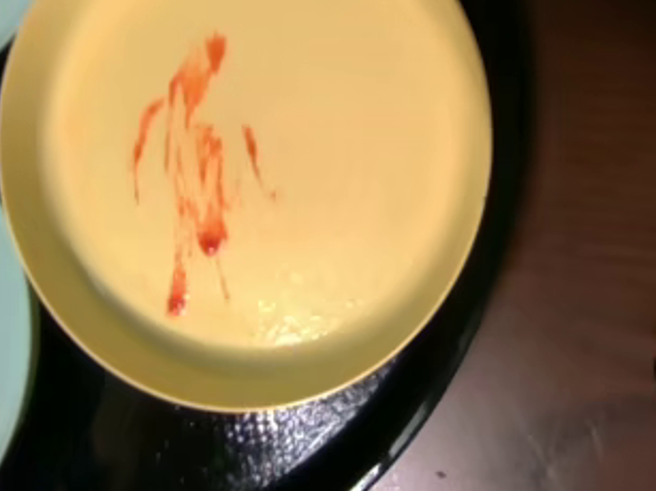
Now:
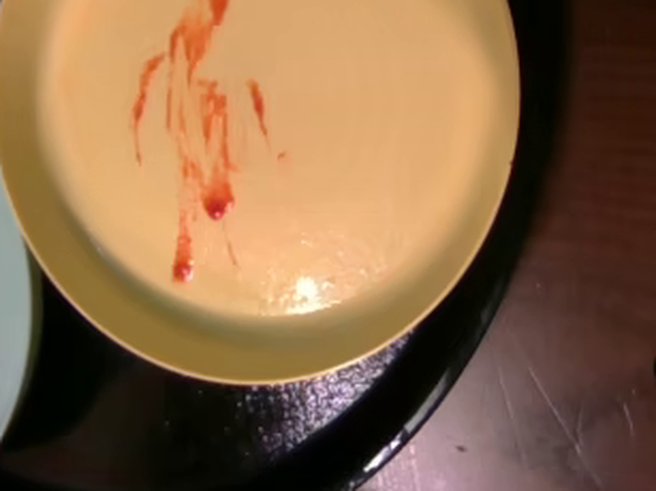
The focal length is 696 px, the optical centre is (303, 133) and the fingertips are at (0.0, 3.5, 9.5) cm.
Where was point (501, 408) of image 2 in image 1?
[477, 435]
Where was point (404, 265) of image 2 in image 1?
[386, 297]
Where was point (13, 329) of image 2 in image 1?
[11, 362]
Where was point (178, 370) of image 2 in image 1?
[173, 399]
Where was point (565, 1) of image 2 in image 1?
[532, 56]
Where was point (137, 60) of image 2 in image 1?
[138, 105]
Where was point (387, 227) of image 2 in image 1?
[371, 262]
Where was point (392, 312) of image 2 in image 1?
[375, 341]
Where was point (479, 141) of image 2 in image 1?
[456, 184]
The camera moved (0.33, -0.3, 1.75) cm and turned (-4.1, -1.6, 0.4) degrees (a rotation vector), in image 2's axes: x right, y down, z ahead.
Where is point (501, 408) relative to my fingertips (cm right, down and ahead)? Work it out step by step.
Same point in image 1: (477, 435)
Lens distortion: small
Corrected for the turn = (477, 435) rotated by (4.1, 1.6, -0.4) degrees = (495, 378)
Parallax in y = 378 - 408 = -30 px
Pixels from centre = 378 - 133 = 245 px
Depth = (focal length × move down - pixels from centre × move ahead) / parallax = (696 × (-0.3) - 245 × 1.75) / (-30) = (-208.8 - 428.75) / (-30) = -637.55 / (-30) = 21.3 cm
Right of the camera = (x - centre x) × depth / focal length = (501 - 303) × 21.3 / 696 = 6.1 cm
Down from the camera = (y - centre y) × depth / focal length = (408 - 133) × 21.3 / 696 = 8.4 cm
From the fingertips = (right, down, depth) - fingertips = (6.1, 8.4, 21.3) - (0.0, 3.5, 9.5) = (6.1, 4.9, 11.8) cm
Between the fingers? no
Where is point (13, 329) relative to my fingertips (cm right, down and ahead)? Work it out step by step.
Same point in image 1: (11, 362)
Lens distortion: small
Corrected for the turn = (11, 362) rotated by (4.1, 1.6, -0.4) degrees = (41, 308)
Parallax in x = 41 - 13 = 28 px
Pixels from centre = 41 - 303 = -262 px
Depth = (focal length × move right - pixels from centre × move ahead) / parallax = (696 × 0.33 - (-262) × 1.75) / 28 = (229.68 - (-458.5)) / 28 = 688.18 / 28 = 24.6 cm
Right of the camera = (x - centre x) × depth / focal length = (13 - 303) × 24.6 / 696 = -10.2 cm
Down from the camera = (y - centre y) × depth / focal length = (329 - 133) × 24.6 / 696 = 6.9 cm
From the fingertips = (right, down, depth) - fingertips = (-10.2, 6.9, 24.6) - (0.0, 3.5, 9.5) = (-10.2, 3.4, 15.1) cm
Between the fingers? no
